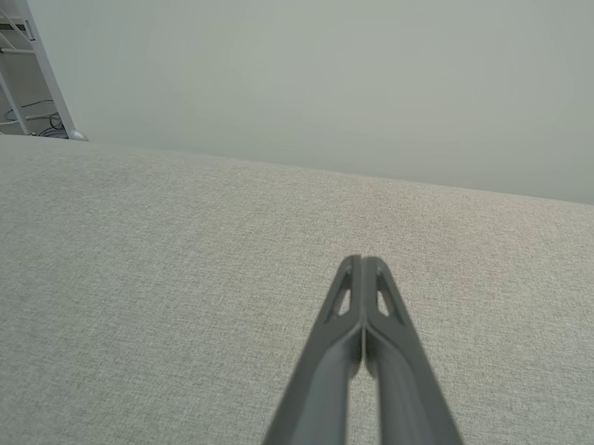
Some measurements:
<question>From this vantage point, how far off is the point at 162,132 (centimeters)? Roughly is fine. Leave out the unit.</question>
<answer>79</answer>
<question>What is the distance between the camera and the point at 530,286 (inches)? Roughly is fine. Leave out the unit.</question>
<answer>11</answer>
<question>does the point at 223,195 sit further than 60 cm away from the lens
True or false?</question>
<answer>False</answer>
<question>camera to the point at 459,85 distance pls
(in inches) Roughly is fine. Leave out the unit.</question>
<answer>22</answer>
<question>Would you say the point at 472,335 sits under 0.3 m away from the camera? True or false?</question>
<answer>True</answer>
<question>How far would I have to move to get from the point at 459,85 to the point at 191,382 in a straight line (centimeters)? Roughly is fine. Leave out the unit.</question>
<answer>55</answer>
